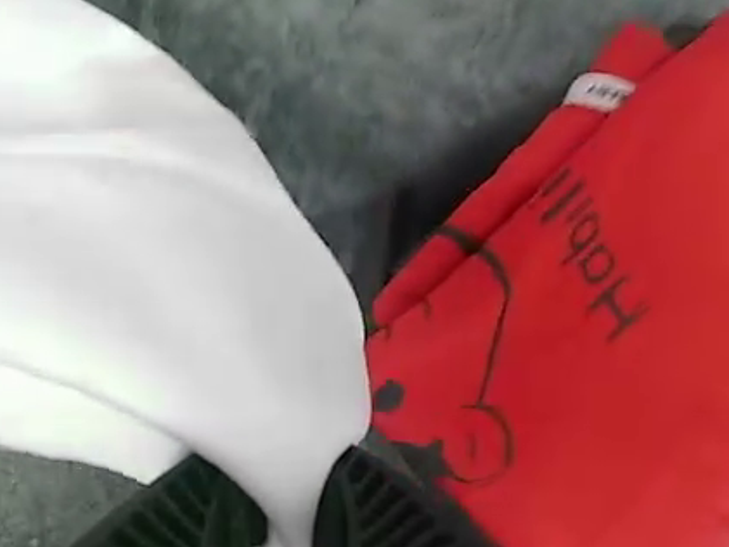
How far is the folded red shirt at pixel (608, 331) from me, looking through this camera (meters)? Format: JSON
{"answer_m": 0.263}

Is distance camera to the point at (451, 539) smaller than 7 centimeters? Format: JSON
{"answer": false}

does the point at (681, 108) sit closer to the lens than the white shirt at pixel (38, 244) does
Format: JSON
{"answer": false}

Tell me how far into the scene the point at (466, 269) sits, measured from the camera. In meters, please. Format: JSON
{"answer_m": 0.243}

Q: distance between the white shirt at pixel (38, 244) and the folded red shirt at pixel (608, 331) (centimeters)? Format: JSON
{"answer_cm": 19.1}

